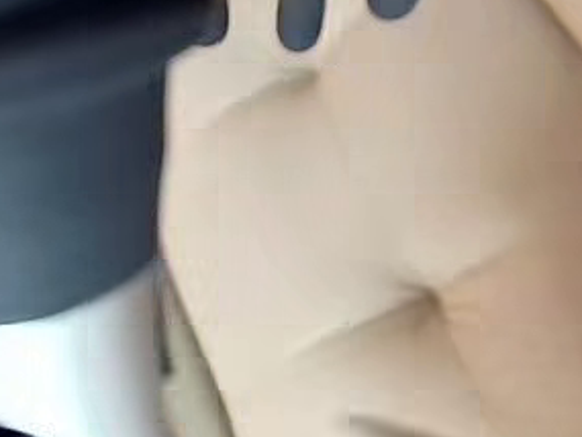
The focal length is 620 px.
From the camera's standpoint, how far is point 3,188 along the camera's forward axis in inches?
3.26

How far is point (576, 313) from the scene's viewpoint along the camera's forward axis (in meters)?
0.394

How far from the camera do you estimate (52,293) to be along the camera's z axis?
93 millimetres

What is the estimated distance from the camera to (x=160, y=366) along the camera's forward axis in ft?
0.409

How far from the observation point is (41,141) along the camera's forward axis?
8.1cm

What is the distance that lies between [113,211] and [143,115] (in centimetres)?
1.7

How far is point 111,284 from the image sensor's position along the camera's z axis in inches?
3.85

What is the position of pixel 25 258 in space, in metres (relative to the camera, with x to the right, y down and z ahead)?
(-0.040, 0.006, 0.088)

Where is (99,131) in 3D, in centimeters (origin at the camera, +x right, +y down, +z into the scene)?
(-2.6, -1.2, 8.2)

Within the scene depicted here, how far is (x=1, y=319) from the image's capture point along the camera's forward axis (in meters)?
0.094

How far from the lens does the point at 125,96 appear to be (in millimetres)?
76

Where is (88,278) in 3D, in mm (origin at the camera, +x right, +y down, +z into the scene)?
(-32, 10, 95)

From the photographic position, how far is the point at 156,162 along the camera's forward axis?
9.2 centimetres
